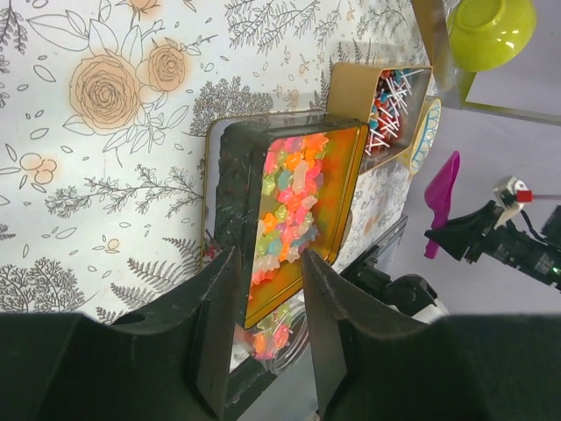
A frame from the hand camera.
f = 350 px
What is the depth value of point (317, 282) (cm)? The depth is 10.2 cm.
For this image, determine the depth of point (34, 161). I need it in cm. About 16.7 cm.
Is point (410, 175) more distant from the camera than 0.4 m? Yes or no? yes
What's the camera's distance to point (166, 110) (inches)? 8.5 in from the camera.
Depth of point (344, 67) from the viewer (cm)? The depth is 34.8 cm.
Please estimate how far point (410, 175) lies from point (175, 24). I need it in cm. I get 70.3 cm.
